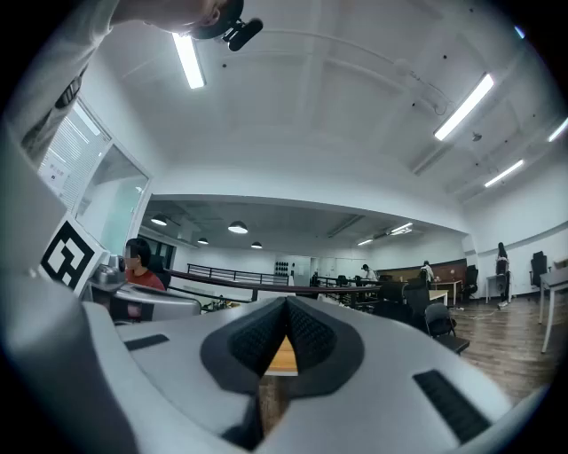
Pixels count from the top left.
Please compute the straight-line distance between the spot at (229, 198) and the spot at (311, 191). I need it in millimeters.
1215 millimeters

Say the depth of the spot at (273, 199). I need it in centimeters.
185.3 centimeters

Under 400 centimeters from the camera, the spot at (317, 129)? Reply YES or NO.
YES

